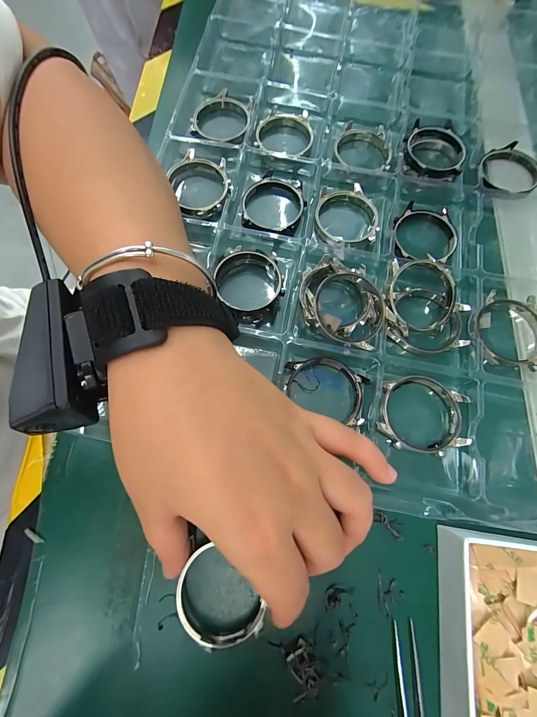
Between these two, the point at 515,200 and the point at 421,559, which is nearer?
the point at 421,559

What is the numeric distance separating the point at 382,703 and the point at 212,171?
0.342 m

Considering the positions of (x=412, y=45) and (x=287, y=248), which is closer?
(x=287, y=248)

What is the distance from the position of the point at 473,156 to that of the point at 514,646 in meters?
0.313

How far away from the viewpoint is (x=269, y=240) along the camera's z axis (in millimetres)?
216

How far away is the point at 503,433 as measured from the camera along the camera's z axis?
0.601 feet

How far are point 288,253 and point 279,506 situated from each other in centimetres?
17.0

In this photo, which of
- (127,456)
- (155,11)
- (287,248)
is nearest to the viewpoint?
(127,456)

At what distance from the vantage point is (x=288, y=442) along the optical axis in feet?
0.414

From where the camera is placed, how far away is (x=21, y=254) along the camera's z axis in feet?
3.529

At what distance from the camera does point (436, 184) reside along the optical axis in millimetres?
230

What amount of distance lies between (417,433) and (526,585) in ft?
0.285

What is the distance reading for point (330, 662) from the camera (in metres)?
0.150

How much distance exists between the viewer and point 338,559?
0.131m

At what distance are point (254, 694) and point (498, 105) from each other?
0.463 metres

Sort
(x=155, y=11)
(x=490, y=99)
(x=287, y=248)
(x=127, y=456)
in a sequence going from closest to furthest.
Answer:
(x=127, y=456)
(x=287, y=248)
(x=490, y=99)
(x=155, y=11)

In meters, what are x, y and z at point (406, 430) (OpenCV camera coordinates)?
(0.086, 0.044, 0.184)

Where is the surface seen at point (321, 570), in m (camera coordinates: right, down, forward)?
(0.024, 0.094, 0.132)

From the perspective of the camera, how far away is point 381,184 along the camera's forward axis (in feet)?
0.762

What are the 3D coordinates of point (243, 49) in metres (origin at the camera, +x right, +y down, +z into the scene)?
(-0.024, -0.293, 0.281)

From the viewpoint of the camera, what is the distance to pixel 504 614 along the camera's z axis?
151 millimetres

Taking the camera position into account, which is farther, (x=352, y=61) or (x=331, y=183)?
(x=352, y=61)

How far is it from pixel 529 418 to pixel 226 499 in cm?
19.7
